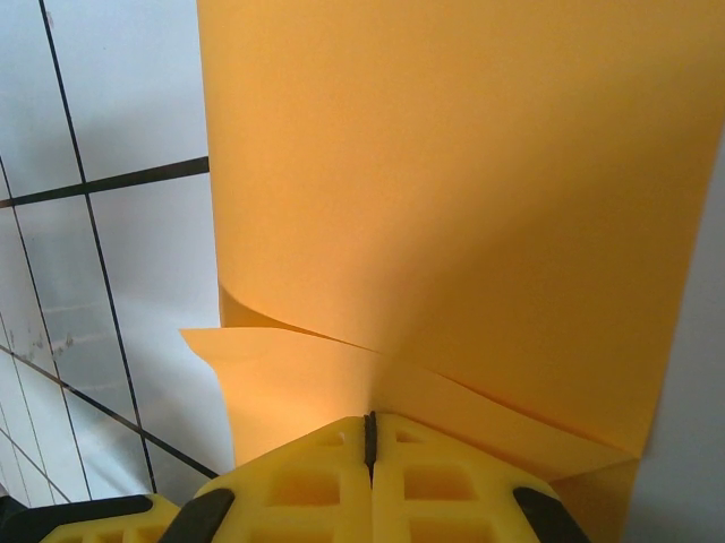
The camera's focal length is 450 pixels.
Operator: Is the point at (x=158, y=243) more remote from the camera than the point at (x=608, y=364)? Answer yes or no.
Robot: yes
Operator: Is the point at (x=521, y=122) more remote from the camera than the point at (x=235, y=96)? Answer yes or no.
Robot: no
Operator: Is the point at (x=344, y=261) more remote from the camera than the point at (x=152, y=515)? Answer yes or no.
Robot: no
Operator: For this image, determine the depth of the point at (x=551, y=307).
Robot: 6.5 centimeters
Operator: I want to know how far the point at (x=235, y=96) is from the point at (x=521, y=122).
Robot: 6.5 centimeters
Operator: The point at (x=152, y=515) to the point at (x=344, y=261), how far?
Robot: 11.4 centimeters
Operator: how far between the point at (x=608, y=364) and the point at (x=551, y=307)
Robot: 1.1 centimeters
